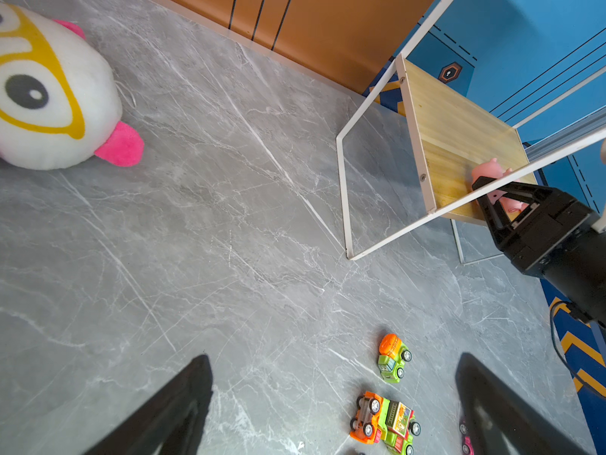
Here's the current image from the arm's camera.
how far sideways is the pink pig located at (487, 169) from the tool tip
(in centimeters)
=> 17.2 right
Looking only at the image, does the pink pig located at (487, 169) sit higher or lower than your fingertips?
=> higher
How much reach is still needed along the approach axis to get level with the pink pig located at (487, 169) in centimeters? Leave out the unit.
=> 22.3
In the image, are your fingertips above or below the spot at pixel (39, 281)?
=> below
